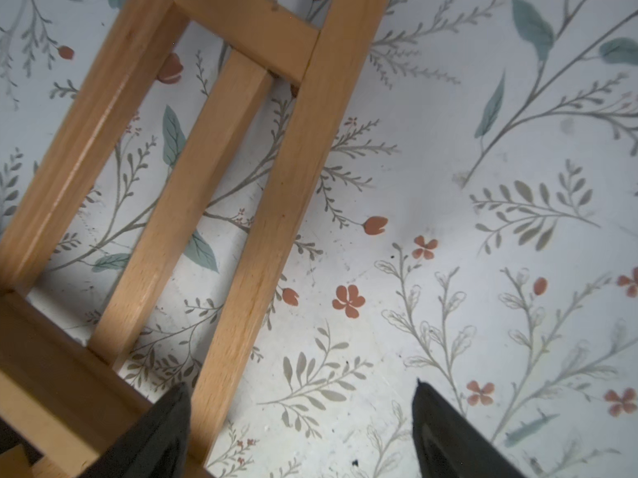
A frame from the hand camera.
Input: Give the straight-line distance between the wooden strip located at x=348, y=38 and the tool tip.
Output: 12.9 cm
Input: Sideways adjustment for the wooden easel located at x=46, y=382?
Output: 12.3 cm to the left
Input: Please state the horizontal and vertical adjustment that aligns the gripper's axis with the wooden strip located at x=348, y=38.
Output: 1.6 cm to the right, then 10.7 cm up
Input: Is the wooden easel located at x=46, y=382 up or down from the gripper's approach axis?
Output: down
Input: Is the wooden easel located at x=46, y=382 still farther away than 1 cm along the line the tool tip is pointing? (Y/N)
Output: Y
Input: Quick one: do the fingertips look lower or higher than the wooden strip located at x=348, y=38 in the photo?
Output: lower
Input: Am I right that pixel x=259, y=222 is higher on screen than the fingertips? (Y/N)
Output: Y
